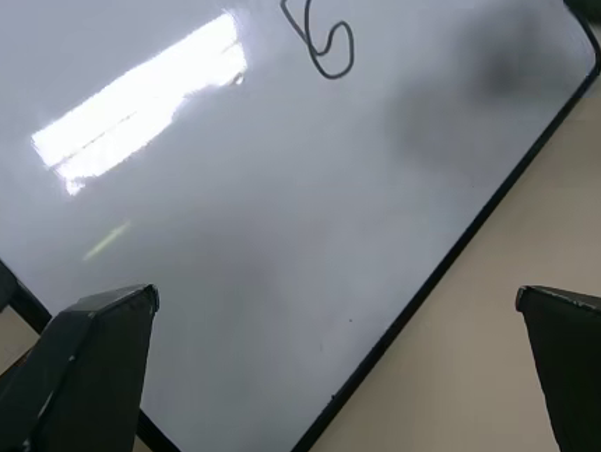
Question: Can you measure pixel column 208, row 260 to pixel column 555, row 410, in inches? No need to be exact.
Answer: roughly 4 in

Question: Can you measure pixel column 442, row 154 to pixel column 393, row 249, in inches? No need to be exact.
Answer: roughly 2 in

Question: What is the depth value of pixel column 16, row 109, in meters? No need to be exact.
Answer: Around 0.14 m.

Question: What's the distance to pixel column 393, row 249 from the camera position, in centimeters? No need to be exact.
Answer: Close to 19 cm.

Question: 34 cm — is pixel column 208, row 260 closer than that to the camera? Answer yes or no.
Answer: yes

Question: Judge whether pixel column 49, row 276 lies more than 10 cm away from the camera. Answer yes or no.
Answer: yes

